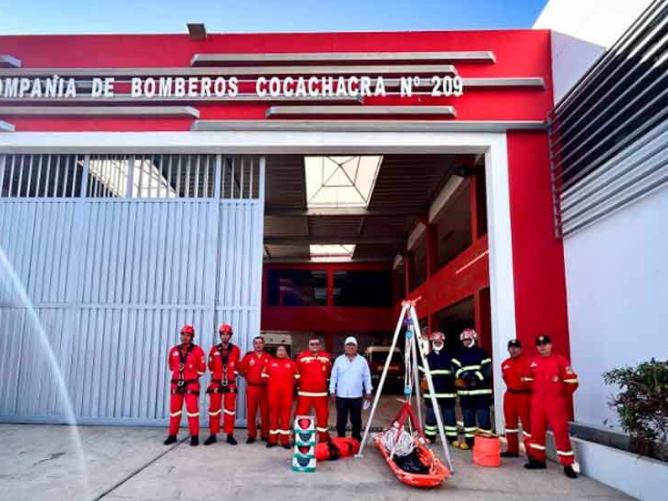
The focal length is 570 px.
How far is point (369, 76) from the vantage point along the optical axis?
33.2 feet

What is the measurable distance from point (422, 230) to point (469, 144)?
989 cm

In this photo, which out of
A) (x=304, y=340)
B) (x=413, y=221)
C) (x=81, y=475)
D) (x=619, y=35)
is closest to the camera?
(x=81, y=475)

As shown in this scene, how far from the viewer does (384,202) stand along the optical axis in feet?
58.0

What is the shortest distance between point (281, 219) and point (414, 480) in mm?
14598

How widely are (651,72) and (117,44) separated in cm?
861

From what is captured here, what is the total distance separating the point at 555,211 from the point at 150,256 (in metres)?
7.01

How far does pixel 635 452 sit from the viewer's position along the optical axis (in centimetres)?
618

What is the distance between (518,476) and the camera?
6.56 m

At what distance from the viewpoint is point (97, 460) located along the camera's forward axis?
6.72 metres

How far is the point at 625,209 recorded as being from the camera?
25.5 ft

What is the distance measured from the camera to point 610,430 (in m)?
7.53

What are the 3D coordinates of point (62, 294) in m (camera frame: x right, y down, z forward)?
(-4.82, 0.78, 9.85)

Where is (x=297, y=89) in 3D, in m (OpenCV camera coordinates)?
(-0.64, -2.82, 9.96)

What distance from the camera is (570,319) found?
9.24m

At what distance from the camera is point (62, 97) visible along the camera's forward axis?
1000cm

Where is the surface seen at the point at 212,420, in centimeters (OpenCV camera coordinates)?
(-183, 256, 850)

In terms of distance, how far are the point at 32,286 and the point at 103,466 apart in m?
4.80

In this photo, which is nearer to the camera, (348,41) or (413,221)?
(348,41)

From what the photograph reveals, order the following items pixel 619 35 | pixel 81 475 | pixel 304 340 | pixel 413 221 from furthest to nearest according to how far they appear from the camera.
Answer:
pixel 304 340 → pixel 413 221 → pixel 619 35 → pixel 81 475

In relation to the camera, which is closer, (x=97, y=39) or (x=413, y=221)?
(x=97, y=39)

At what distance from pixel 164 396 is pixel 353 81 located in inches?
250
